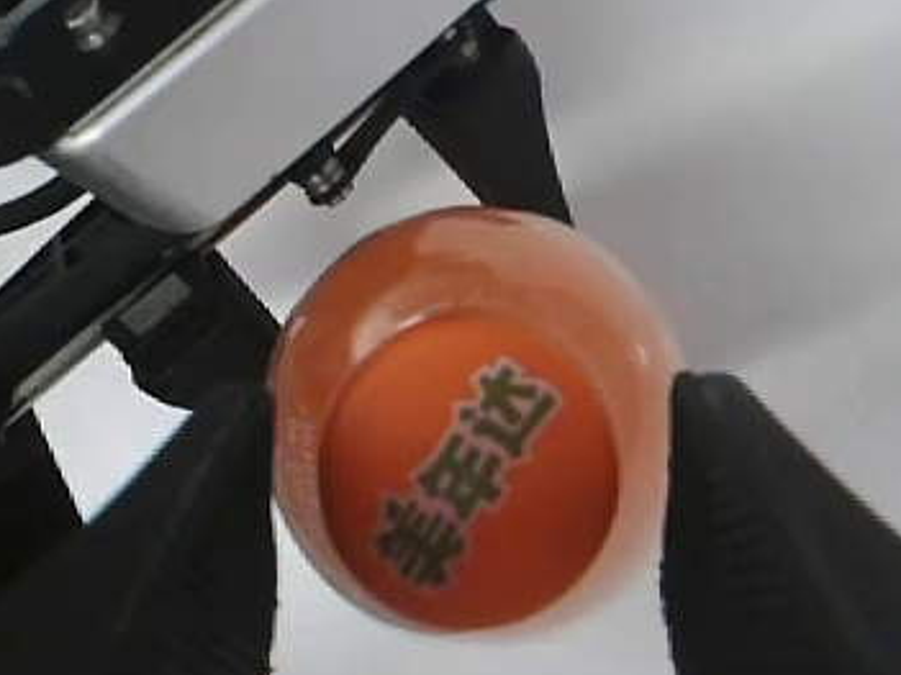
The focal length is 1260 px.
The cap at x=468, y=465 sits 0.5 centimetres from the gripper's fingertips.
